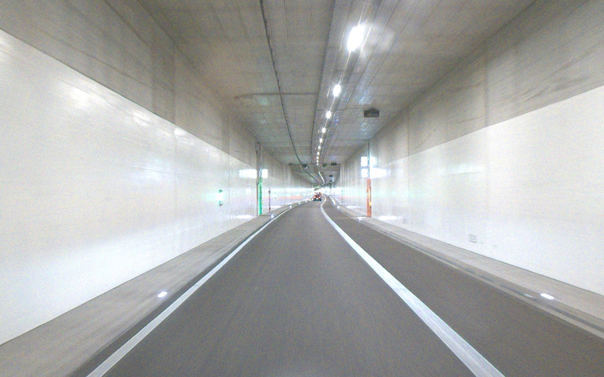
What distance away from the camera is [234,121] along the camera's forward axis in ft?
83.1

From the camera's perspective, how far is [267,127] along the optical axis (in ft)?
97.5

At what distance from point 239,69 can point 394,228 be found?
12953mm

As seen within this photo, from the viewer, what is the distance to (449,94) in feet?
55.8

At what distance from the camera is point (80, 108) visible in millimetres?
7685

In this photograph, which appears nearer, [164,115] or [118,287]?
[118,287]

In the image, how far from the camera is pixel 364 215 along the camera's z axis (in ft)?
134

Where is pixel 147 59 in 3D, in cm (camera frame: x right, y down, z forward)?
(-303, -241, 1110)

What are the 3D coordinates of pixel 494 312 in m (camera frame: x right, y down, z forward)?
(2.66, 1.63, 7.68)

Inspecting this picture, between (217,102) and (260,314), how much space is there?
44.9 feet

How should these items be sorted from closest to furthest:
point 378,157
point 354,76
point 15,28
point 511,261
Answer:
point 15,28
point 511,261
point 354,76
point 378,157

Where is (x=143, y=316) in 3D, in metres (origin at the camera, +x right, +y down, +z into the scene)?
(-1.99, 1.54, 7.10)

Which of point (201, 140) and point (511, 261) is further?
point (201, 140)

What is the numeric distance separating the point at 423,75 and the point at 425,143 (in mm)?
4106

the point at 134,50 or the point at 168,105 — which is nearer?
the point at 134,50

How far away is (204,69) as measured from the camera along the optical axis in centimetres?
1591

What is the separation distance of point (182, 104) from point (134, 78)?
4.12 m

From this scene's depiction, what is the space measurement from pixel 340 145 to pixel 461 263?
90.8ft

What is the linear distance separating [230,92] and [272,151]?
2510cm

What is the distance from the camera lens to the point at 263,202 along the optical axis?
42216mm

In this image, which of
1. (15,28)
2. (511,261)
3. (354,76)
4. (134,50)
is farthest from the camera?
(354,76)

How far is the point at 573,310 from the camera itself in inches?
304

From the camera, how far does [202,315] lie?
24.2 feet
